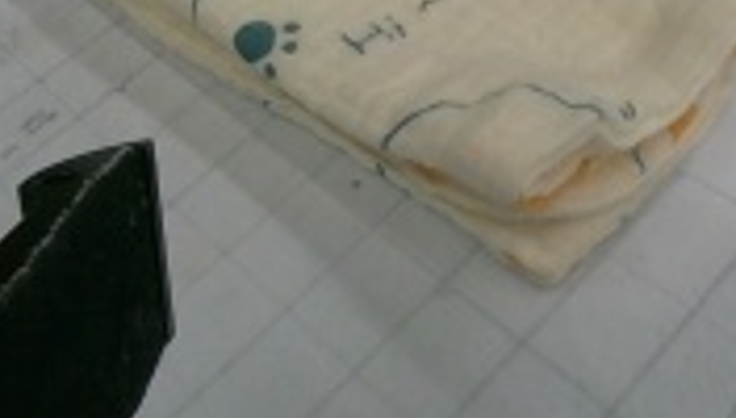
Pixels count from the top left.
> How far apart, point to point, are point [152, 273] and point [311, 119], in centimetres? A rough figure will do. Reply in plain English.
roughly 9 cm
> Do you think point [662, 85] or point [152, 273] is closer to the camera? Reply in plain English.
Point [152, 273] is closer to the camera.
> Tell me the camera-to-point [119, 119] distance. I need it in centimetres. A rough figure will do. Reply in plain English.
Roughly 21 cm from the viewpoint.
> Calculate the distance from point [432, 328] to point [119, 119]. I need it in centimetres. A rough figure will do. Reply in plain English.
They're about 9 cm apart.
